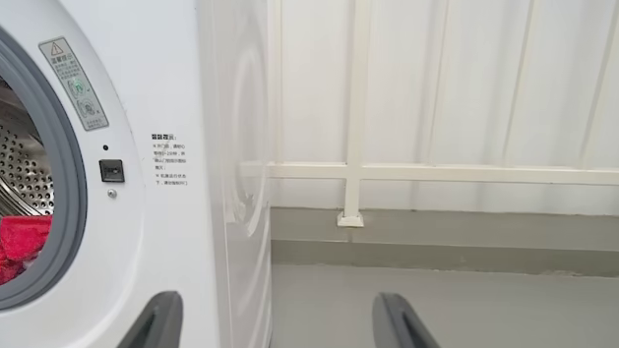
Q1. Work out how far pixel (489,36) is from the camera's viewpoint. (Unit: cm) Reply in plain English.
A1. Pixel (489,36) lies at roughly 123.9 cm from the camera.

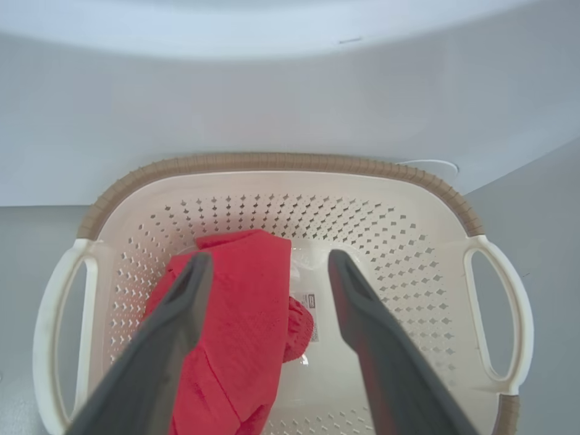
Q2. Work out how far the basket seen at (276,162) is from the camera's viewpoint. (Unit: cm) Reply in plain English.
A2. The basket seen at (276,162) lies at roughly 21.2 cm from the camera.

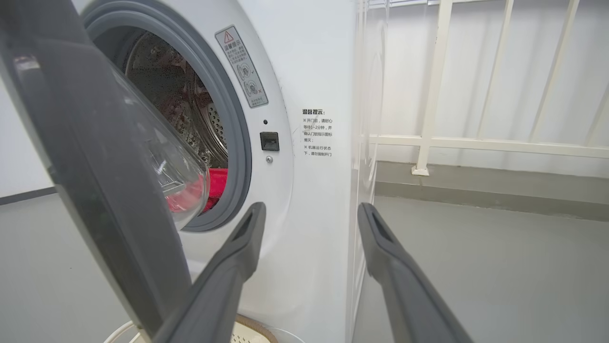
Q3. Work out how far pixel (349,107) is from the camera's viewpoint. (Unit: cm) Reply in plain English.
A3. Pixel (349,107) lies at roughly 20.7 cm from the camera.

